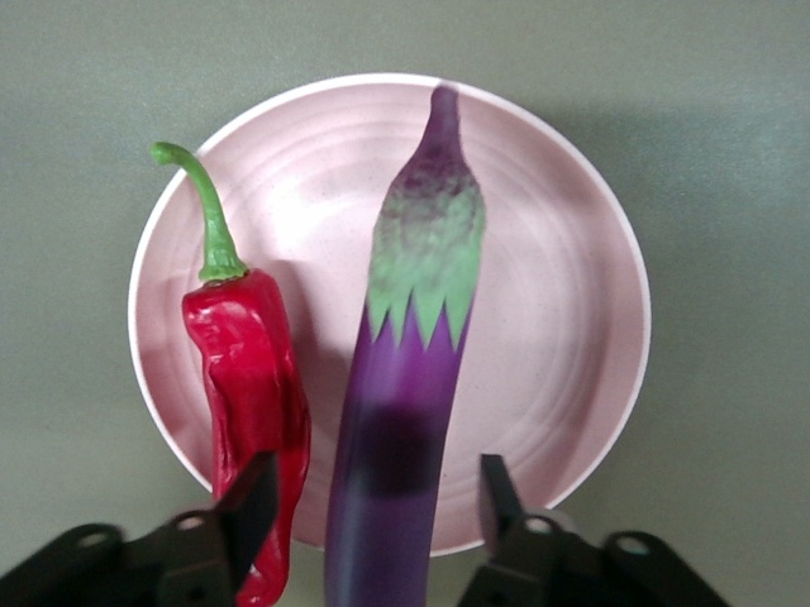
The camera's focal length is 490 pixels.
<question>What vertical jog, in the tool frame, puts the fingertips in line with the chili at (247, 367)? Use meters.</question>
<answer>Go 0.041m up.</answer>
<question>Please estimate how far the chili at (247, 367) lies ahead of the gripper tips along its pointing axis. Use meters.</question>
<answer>That'd be 0.010m.</answer>
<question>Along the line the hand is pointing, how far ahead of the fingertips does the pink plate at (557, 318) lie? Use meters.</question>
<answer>Estimated 0.044m.</answer>
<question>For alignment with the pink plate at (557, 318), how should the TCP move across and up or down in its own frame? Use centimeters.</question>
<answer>You'd move 7.2cm right and 5.5cm up.</answer>
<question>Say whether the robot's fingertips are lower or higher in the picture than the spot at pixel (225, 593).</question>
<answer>In the picture, the robot's fingertips appear higher than the spot at pixel (225, 593).</answer>
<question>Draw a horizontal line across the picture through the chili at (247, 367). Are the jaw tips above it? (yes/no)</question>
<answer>No.</answer>
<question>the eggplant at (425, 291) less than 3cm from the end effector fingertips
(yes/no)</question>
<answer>no</answer>
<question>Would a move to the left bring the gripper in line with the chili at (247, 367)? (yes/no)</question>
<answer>yes</answer>
